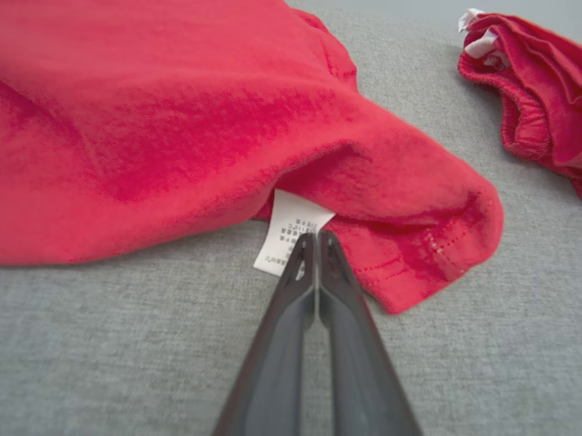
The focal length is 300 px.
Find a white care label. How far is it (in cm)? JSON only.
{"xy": [287, 232], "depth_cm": 11.0}
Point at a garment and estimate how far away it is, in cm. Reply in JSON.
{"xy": [160, 122], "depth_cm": 9.6}
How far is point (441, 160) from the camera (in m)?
0.098
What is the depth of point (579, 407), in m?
0.097
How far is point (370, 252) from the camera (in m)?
0.108
